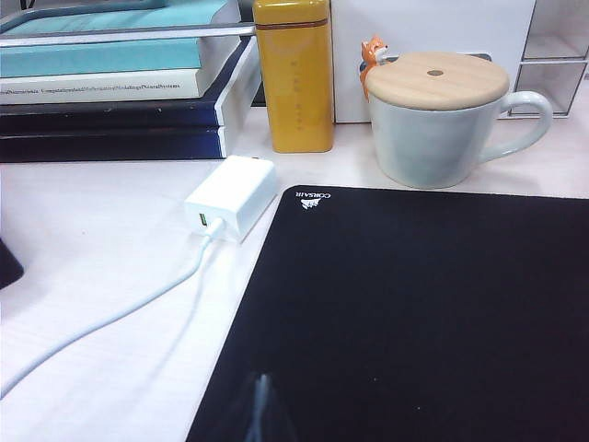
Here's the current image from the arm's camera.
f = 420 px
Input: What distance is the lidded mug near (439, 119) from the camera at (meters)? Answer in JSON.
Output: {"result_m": 0.293}
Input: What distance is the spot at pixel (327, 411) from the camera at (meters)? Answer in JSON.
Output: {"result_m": 0.200}
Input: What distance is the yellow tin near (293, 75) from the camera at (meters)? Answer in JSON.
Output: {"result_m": 0.358}
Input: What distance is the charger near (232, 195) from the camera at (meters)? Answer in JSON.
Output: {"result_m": 0.308}
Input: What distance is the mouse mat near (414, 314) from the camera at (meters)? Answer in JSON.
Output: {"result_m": 0.240}
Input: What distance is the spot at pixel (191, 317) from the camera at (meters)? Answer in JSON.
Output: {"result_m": 0.255}
